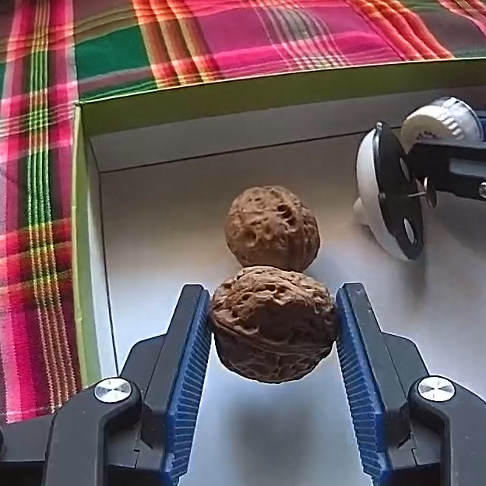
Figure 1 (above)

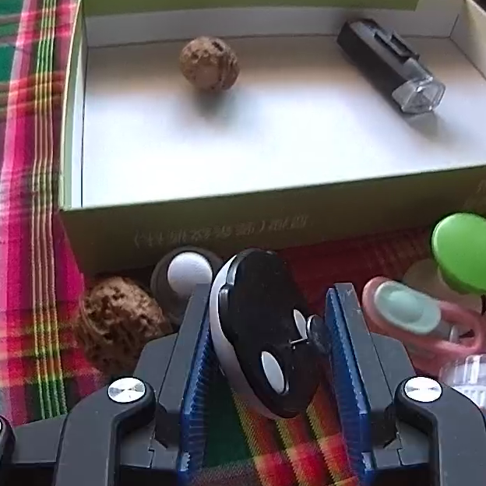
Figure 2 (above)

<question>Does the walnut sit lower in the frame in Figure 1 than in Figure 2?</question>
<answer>yes</answer>
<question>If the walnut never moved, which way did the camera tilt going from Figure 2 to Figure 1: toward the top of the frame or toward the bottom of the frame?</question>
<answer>toward the top of the frame</answer>
